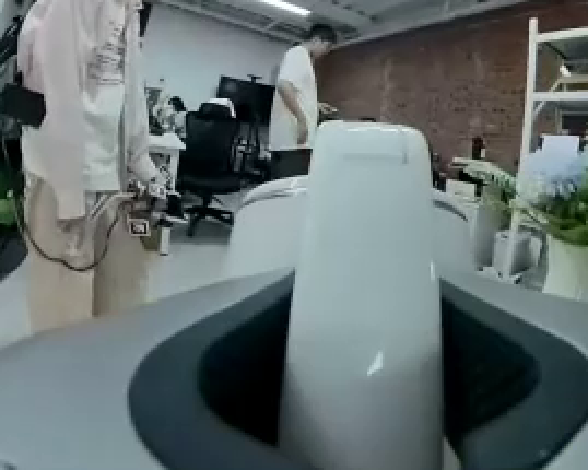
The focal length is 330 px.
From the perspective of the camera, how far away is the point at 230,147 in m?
3.07

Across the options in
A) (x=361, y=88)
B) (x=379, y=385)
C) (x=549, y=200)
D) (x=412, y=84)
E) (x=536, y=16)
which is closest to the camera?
(x=379, y=385)

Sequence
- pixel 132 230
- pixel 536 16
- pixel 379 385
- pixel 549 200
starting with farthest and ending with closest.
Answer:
pixel 536 16
pixel 132 230
pixel 549 200
pixel 379 385

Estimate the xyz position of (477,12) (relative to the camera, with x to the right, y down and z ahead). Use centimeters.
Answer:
(183.3, -213.5, 243.8)

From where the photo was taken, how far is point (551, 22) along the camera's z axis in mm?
1881

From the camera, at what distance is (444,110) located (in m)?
3.06

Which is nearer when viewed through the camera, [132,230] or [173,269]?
[132,230]

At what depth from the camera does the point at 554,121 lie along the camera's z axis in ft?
6.38

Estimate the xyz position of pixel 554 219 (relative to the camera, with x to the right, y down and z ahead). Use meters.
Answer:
(0.225, 0.002, 0.244)

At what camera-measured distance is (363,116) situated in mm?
4195

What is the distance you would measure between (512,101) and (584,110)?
838 mm

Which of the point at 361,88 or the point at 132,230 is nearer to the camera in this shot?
the point at 132,230

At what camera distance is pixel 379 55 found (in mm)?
3868

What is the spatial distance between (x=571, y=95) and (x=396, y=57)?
104.99 inches

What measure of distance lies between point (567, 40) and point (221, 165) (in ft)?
9.76

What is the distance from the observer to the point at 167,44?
14.280 ft

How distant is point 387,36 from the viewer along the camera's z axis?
3697 millimetres

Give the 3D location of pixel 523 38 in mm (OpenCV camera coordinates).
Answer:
(2070, -1643, 2144)

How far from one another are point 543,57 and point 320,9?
2.98 meters

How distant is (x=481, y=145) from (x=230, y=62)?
408.2 centimetres

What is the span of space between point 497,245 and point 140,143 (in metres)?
2.31

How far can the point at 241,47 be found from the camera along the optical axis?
4753 millimetres
